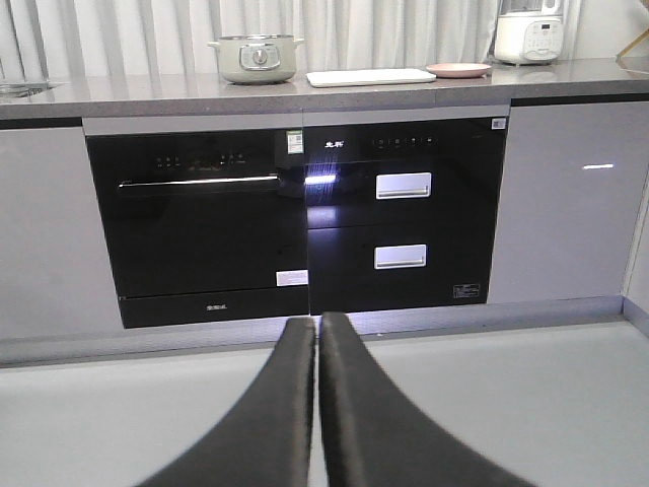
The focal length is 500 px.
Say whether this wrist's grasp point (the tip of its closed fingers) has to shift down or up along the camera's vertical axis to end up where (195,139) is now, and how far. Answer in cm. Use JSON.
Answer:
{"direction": "up", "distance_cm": 25.6}

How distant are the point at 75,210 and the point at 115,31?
0.823 metres

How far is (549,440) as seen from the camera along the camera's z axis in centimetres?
130.5

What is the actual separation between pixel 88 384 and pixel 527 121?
151.5 cm

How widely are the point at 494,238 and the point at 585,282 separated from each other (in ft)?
1.285

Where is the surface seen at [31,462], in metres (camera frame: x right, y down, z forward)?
(-0.702, 0.602, 1.257)

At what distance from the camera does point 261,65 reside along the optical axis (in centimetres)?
150.0

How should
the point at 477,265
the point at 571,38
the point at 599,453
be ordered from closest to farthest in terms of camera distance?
1. the point at 599,453
2. the point at 477,265
3. the point at 571,38

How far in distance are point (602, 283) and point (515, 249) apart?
0.351 meters

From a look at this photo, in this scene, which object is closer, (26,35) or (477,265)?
(477,265)

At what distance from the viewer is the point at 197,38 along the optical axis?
187.9 cm

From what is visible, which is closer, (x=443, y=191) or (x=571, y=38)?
(x=443, y=191)

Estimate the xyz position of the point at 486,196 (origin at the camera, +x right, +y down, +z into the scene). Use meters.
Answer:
(0.529, -0.076, 1.535)

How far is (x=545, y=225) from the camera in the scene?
160.3cm

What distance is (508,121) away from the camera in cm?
144.4

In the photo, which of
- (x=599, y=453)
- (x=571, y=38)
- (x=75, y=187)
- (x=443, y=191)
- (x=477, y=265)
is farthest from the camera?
(x=571, y=38)

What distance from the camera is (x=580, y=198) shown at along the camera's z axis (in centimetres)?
155.7

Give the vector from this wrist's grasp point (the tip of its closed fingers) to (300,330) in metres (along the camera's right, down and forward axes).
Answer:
(-0.003, -0.006, -0.011)

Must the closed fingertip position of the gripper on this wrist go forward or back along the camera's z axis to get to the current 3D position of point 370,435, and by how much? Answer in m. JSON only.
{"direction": "back", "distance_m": 0.051}

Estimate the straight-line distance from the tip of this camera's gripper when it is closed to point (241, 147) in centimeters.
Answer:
132.7

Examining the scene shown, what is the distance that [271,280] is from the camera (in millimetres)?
1579

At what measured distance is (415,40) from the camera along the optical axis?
1962 millimetres

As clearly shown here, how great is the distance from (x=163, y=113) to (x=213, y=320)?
670mm

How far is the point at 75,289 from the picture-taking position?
153.0cm

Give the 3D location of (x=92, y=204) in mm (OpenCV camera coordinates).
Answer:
(-623, -48, 1426)

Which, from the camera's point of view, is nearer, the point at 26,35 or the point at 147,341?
the point at 147,341

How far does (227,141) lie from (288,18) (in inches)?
29.30
